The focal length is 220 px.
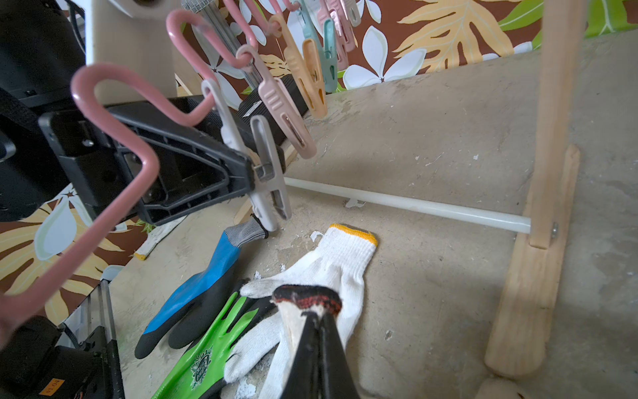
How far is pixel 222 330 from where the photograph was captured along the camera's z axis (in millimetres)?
289

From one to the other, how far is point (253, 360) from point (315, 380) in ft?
0.71

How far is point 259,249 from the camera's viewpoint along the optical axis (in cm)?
37.4

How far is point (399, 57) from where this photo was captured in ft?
1.67

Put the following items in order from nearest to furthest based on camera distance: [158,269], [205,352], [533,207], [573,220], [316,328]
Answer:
1. [316,328]
2. [533,207]
3. [573,220]
4. [205,352]
5. [158,269]

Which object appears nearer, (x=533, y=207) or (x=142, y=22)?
(x=142, y=22)

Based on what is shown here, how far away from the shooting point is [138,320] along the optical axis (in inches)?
16.51

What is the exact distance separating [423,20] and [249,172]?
507 millimetres

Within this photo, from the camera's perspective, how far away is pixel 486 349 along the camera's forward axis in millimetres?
172

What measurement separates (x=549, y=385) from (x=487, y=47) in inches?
19.03

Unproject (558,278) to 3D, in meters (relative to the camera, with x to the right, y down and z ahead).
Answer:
(0.180, 0.056, 0.167)

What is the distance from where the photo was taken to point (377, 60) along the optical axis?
538 millimetres

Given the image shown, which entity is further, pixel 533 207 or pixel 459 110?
pixel 459 110

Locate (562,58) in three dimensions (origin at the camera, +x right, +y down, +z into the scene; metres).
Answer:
(0.110, -0.058, 0.100)

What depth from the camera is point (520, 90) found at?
1.024 feet

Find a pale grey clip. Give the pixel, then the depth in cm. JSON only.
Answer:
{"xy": [267, 165], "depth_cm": 13.0}

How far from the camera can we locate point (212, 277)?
0.32m

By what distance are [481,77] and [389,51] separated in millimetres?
217
